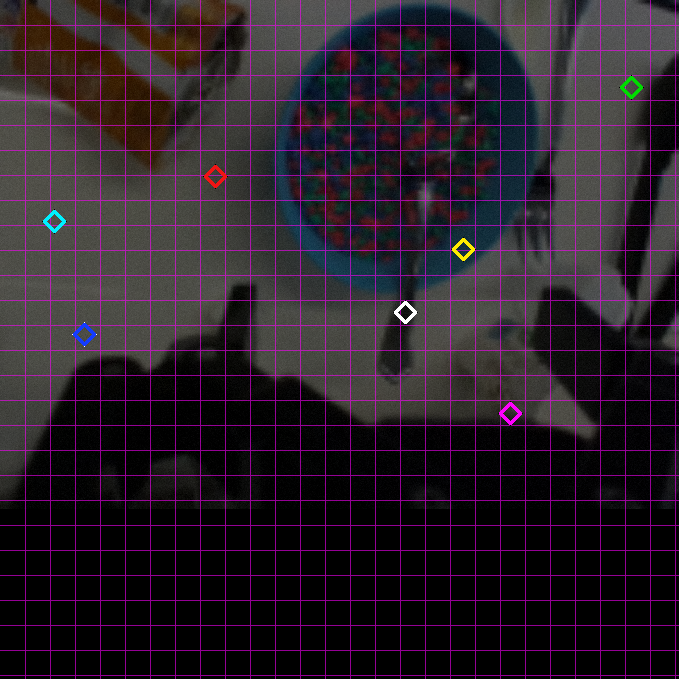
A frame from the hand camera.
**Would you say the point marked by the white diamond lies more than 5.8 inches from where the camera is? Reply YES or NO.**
YES

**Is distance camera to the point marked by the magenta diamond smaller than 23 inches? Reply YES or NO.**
YES

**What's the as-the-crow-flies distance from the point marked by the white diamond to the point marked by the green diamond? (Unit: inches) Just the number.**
10.7

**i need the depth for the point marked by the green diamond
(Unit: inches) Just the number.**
17.2

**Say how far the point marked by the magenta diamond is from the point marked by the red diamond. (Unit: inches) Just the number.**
10.7

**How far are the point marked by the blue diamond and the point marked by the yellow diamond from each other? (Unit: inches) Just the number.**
10.8

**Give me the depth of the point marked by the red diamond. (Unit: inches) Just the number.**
13.7

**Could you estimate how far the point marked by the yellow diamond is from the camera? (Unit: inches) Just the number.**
14.4

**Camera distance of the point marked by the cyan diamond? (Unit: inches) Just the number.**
12.7

